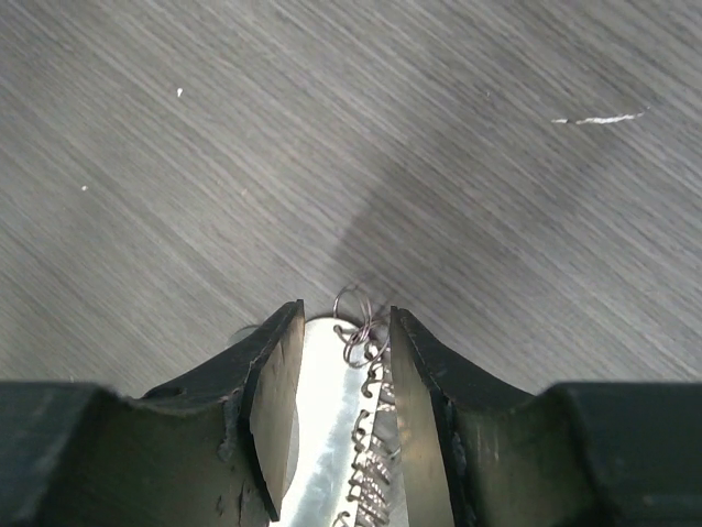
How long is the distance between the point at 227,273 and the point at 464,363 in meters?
0.132

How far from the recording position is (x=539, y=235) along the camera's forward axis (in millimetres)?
154

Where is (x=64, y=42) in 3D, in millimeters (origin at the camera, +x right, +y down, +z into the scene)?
(-127, -98, 190)

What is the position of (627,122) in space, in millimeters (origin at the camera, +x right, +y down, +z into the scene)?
(89, -45, 137)

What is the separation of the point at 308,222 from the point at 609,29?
0.122 m

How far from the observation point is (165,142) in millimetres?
188

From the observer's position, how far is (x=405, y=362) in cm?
10.6

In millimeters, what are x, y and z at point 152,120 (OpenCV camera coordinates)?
(-87, -62, 187)

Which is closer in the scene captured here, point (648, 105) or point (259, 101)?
point (648, 105)

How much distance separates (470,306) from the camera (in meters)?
0.167

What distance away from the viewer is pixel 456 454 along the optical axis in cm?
6.0

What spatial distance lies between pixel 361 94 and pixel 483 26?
4.7 centimetres

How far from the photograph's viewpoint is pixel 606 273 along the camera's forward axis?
150 millimetres

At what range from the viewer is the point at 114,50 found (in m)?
0.184

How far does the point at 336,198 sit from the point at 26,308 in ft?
0.650

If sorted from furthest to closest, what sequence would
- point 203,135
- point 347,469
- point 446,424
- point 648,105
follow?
point 347,469 > point 203,135 > point 648,105 > point 446,424

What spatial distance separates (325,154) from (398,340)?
0.084 meters

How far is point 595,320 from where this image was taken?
15.5 cm

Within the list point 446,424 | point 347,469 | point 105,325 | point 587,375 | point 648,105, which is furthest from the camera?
point 105,325

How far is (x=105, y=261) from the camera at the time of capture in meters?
0.216

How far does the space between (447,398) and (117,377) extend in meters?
0.223

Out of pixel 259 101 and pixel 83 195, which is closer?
pixel 259 101

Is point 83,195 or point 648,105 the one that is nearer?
point 648,105
